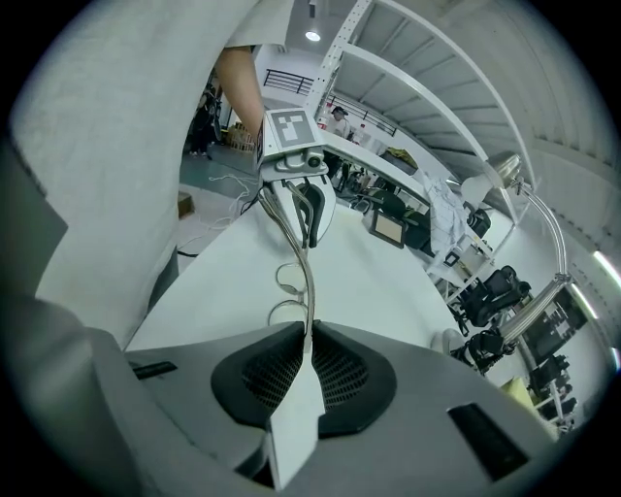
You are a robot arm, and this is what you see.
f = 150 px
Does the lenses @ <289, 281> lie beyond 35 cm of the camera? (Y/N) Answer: N
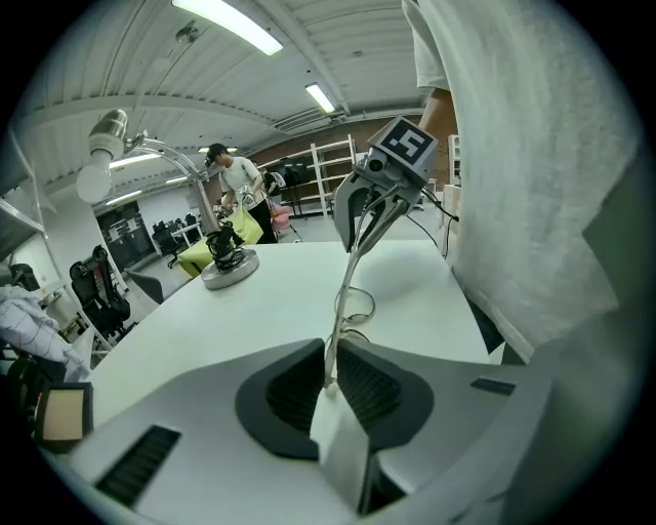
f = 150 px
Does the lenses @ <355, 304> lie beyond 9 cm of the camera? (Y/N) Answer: Y
